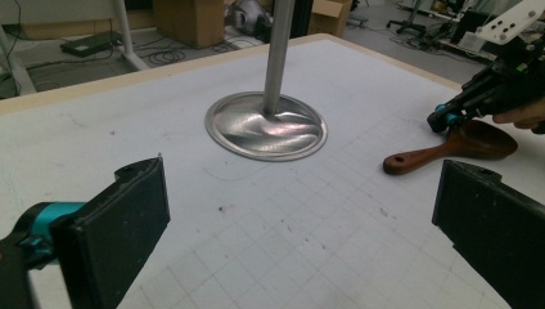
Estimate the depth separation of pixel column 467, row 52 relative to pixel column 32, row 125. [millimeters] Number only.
2463
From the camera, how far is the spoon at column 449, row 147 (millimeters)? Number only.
332
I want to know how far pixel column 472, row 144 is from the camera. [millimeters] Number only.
338
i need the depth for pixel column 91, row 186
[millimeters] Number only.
240
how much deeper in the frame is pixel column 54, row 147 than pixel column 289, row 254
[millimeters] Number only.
57
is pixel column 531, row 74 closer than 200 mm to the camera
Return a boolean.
false
